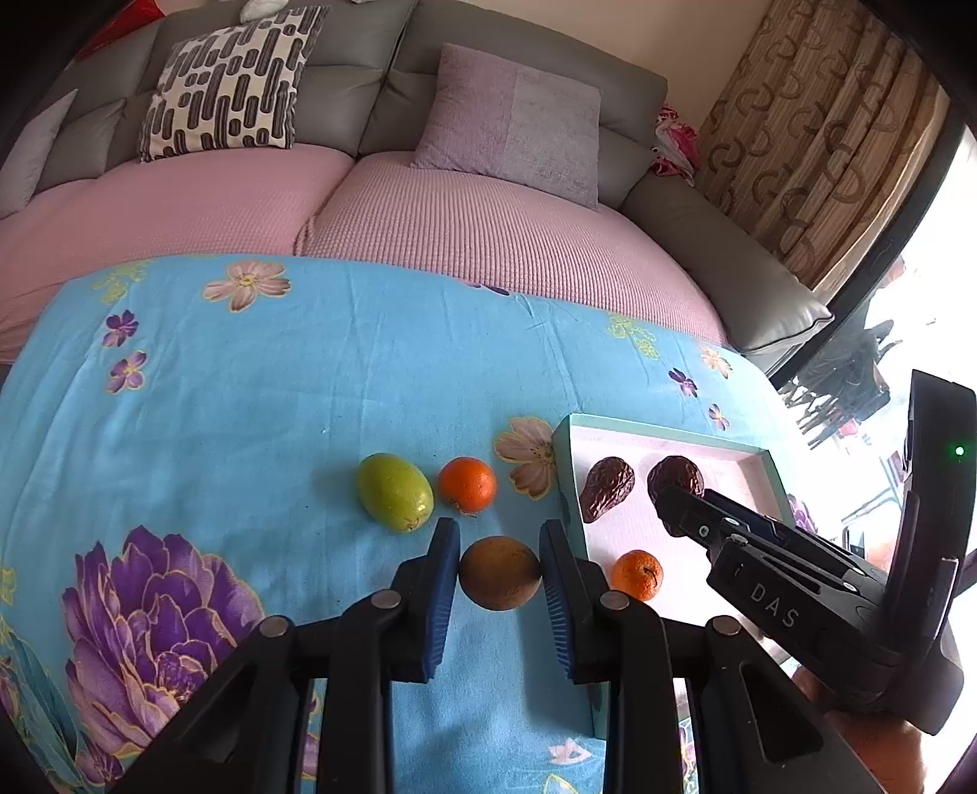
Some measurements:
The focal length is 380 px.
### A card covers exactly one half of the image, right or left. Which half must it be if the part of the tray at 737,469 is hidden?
right

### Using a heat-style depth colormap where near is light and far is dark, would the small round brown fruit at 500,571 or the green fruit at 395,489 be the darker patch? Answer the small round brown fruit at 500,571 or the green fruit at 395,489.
the green fruit

